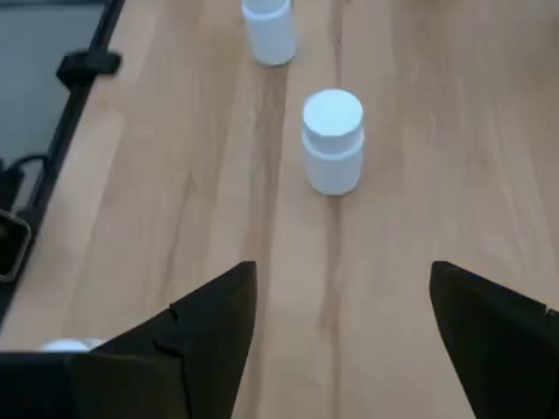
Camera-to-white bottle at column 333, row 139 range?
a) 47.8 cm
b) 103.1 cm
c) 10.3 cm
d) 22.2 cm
d) 22.2 cm
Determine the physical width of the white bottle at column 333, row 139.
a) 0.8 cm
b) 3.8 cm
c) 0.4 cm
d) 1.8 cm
b) 3.8 cm
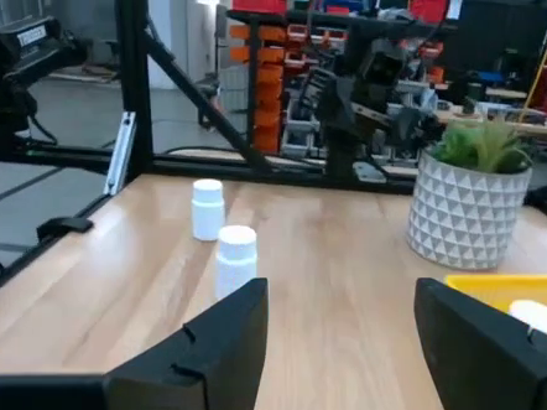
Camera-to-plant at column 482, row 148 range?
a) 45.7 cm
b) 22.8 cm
a) 45.7 cm
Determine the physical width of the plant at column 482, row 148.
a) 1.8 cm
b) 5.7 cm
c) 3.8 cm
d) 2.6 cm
b) 5.7 cm
